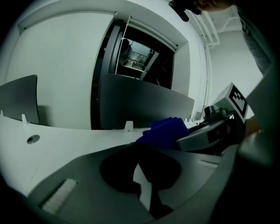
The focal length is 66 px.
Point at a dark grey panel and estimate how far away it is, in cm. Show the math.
Location: (144, 105)
Edge pixels: (146, 81), (146, 127)
Span in the image = 127 - 81 = 46 px
Physical span ≈ 23.8 cm
Depth = focal length * physical span / span in the image = 66 * 23.8 / 46 = 34.1 cm
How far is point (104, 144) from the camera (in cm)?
20.9
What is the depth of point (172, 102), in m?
0.41
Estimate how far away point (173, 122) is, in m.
0.11
